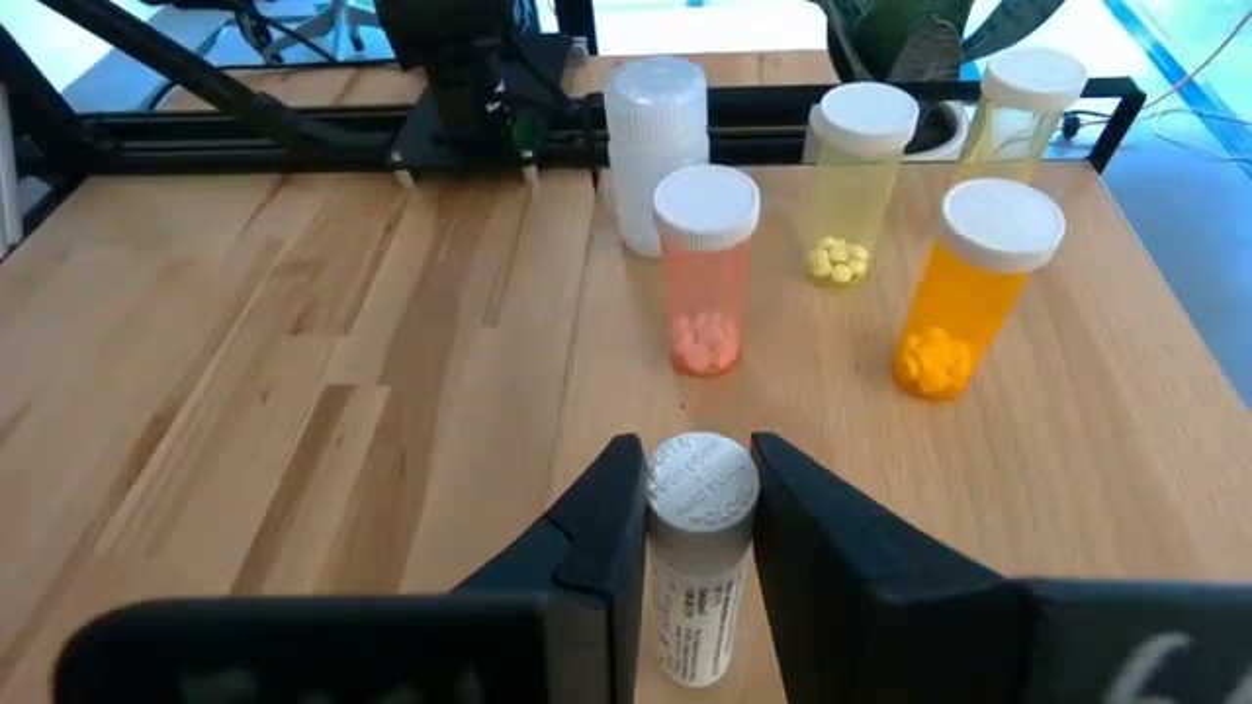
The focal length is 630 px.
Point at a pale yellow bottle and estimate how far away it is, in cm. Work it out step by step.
Pixel: (859, 184)
Edges: (810, 274), (876, 82)
Size in the image = √((876 - 810)² + (274 - 82)²) = 203 px
Real size ≈ 6.5 cm
Distance = focal length · real size / size in the image = 630 · 6.5 / 203 = 20.2 cm
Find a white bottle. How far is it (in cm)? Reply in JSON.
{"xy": [656, 151], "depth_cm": 19.8}
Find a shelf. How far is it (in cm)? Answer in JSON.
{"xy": [294, 311], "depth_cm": 43.8}
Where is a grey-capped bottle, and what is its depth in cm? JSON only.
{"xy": [697, 538], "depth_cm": 9.3}
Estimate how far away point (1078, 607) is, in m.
0.035
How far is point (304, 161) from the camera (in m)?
0.536
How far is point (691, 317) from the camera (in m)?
0.183
